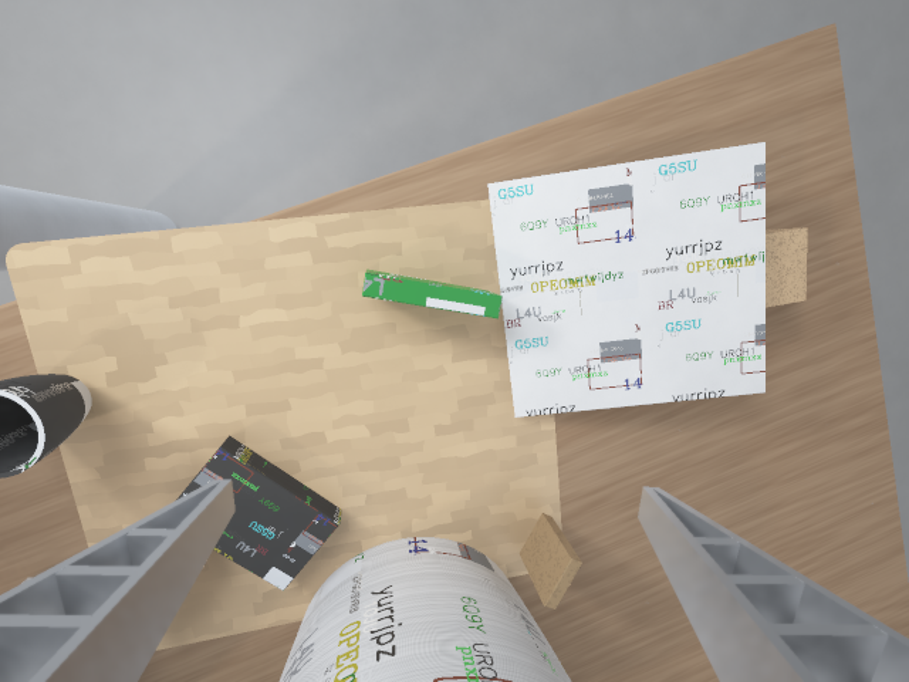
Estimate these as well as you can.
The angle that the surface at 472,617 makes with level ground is 84°.
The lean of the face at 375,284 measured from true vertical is 90°.
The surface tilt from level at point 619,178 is 14°.
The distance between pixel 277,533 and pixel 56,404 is 16 cm.
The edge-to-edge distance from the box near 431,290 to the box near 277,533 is 14 cm.
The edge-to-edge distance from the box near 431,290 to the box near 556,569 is 18 cm.
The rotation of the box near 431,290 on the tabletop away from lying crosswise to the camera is 10°.
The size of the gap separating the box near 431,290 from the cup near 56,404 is 19 cm.
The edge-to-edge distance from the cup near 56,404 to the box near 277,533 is 8 cm.
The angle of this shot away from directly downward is 14°.
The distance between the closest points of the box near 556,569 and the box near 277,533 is 15 cm.
